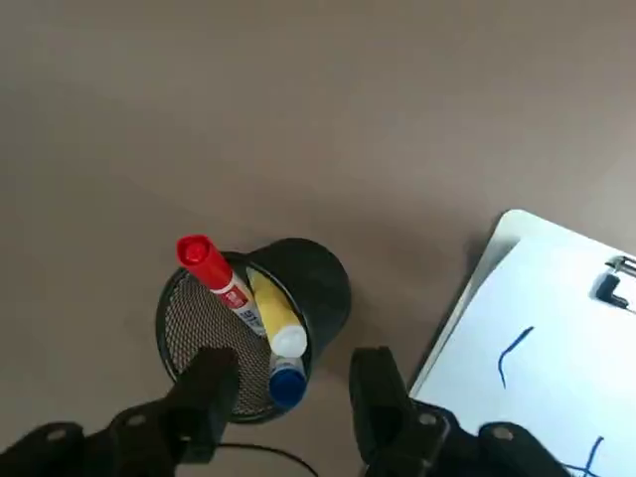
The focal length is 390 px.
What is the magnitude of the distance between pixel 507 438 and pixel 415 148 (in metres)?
0.19

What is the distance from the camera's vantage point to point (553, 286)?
0.753 feet

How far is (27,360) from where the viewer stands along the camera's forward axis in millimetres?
381

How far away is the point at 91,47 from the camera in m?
0.32

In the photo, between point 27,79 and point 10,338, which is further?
point 10,338

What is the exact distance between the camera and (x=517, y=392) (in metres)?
0.24

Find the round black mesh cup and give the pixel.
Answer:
(323, 287)

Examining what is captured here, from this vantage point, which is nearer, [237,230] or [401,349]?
[401,349]

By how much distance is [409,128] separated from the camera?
0.812ft

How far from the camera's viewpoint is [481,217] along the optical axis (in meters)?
0.24

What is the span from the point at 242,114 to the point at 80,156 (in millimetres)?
160

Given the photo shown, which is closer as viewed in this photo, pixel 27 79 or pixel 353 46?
pixel 353 46

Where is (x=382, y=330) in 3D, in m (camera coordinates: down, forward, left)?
(0.061, 0.269, -0.043)

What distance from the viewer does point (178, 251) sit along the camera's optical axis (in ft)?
0.52

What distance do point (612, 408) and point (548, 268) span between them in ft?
0.30

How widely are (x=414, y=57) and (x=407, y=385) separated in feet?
0.72

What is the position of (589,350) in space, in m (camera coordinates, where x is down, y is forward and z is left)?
(0.065, 0.228, -0.161)

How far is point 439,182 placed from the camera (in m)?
0.25
